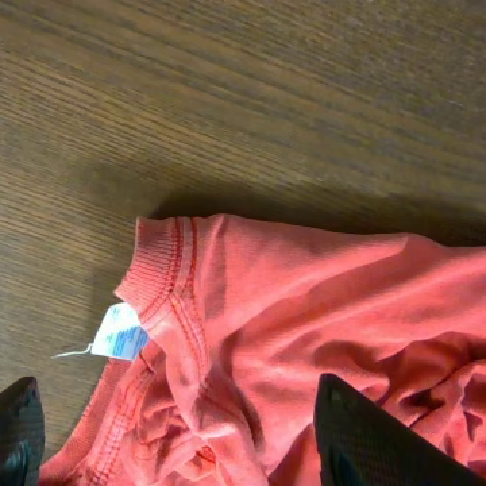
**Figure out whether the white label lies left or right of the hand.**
left

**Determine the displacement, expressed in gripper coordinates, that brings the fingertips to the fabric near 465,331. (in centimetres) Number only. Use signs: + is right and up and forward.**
12.9, -5.0, 8.9

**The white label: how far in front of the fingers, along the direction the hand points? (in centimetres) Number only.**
8.7

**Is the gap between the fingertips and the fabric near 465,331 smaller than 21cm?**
Yes.

